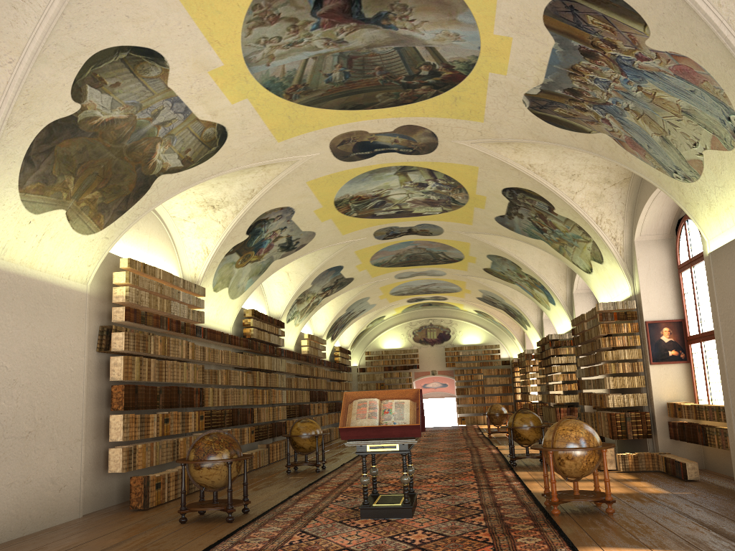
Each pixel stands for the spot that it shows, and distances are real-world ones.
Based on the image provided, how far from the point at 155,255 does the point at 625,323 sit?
36.4 ft

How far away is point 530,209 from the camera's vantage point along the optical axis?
16864 millimetres

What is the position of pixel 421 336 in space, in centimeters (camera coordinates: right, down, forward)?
(349, 309, 4099)

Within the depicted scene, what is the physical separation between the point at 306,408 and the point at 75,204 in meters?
17.3

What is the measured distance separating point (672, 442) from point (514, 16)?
1008 centimetres

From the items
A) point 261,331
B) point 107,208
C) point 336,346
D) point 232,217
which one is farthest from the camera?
point 336,346

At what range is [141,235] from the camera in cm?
1440

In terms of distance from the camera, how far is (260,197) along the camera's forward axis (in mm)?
15467

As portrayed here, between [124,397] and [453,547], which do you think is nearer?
[453,547]

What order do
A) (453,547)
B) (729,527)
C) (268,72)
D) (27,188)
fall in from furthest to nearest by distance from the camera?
(268,72) > (27,188) > (729,527) > (453,547)

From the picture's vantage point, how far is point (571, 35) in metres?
9.02

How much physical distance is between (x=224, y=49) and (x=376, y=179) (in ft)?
24.0

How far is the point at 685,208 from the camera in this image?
10.9m

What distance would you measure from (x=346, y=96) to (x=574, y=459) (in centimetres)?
752

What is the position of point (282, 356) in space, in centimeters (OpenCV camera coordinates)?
(-317, 256, 2371)

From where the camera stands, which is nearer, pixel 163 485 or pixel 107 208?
pixel 107 208

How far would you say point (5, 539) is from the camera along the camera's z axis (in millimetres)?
9375

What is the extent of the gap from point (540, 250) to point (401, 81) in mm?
12001

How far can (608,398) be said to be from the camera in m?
14.5

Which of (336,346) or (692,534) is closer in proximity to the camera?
(692,534)

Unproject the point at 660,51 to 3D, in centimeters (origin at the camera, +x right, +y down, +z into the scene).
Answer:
(384, -311, 834)

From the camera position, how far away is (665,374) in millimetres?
14441

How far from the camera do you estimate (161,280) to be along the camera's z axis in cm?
1386
